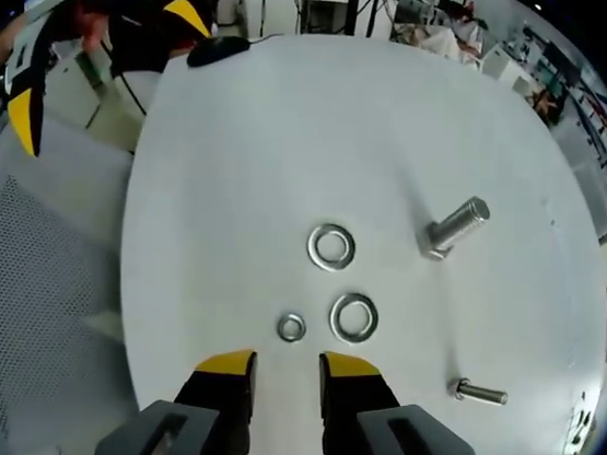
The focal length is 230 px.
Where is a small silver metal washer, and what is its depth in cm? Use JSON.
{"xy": [291, 327], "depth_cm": 14.9}
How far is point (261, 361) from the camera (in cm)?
14.3
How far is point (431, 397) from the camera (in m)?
0.124
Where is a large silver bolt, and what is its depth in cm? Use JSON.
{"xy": [455, 228], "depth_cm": 12.3}
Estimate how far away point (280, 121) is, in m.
0.209
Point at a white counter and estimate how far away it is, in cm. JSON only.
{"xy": [246, 149], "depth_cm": 19.8}
